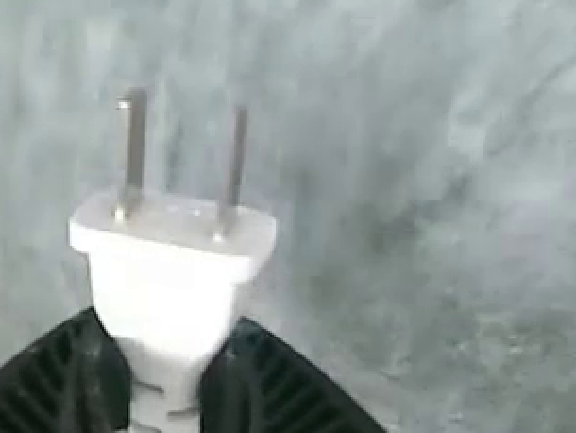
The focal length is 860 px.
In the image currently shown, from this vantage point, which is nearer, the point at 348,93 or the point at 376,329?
the point at 348,93

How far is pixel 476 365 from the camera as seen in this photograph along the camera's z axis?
0.170m

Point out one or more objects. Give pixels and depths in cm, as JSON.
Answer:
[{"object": "white two-prong plug", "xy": [170, 263], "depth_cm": 11.7}]

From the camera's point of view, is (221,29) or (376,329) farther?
(376,329)

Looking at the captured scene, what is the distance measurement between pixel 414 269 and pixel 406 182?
0.060ft

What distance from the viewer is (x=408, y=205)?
0.153 m

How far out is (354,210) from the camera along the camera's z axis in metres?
0.154

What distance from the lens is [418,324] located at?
166 millimetres

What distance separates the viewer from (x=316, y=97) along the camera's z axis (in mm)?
143

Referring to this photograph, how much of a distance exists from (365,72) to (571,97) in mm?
32

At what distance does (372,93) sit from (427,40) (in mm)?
12

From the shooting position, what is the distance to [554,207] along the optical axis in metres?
0.151

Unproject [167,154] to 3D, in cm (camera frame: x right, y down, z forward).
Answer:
(-2.1, -1.1, 15.1)

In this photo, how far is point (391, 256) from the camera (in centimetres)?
15.9

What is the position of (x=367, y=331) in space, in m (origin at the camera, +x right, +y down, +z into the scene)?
(0.015, 0.022, 0.168)

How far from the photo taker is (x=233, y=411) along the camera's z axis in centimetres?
11.9

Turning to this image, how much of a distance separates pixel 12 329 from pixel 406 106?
0.094m

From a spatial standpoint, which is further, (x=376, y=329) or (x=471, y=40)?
(x=376, y=329)
